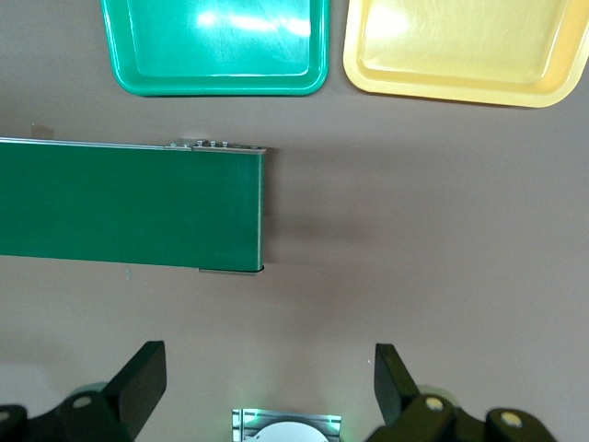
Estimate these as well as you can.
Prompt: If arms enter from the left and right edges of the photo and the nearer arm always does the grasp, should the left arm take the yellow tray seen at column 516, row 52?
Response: no

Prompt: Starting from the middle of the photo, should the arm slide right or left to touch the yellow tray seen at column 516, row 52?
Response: right

